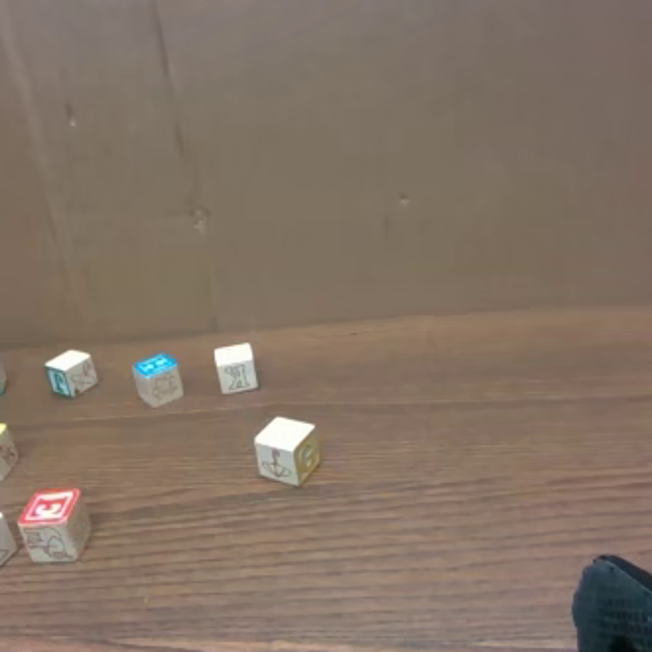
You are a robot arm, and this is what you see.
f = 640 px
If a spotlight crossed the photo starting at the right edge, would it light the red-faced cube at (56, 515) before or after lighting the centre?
after
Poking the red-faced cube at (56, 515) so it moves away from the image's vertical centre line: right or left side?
right
